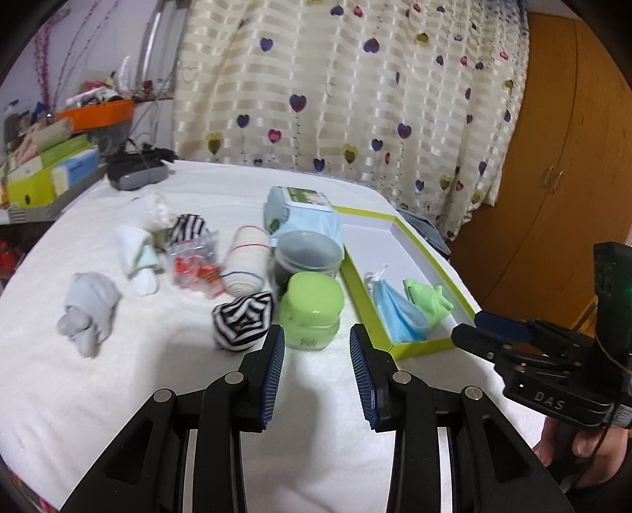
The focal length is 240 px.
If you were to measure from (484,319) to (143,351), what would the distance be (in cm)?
30.8

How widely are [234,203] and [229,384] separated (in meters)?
0.396

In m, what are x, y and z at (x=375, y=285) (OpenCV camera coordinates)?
(0.070, 0.021, 0.278)

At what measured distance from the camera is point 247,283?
9.05 inches

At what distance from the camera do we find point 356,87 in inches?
25.36

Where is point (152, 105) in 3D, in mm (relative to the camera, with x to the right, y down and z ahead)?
(-575, -573, 566)

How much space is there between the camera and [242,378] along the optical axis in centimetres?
7.6

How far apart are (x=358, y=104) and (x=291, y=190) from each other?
580 mm

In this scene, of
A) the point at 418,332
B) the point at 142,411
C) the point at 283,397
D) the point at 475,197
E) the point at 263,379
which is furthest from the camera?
the point at 475,197

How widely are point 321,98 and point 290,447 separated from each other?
2.692 feet

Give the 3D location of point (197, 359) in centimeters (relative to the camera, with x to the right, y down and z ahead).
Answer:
(-10.2, 7.9, 18.3)

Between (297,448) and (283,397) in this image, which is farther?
(283,397)

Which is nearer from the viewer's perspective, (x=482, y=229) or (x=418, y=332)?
(x=418, y=332)

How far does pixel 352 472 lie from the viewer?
0.134m

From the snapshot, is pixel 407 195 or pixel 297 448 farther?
pixel 407 195

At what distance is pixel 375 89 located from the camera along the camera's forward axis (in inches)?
25.28

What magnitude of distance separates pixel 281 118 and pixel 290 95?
3.53 inches

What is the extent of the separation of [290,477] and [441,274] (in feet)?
1.069

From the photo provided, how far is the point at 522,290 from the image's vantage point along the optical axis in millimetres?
723

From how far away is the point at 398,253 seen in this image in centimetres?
40.4

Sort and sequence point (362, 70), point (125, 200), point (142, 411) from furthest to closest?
point (362, 70) > point (125, 200) > point (142, 411)

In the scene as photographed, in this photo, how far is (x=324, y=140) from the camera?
72.8 cm

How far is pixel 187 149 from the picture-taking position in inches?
23.32
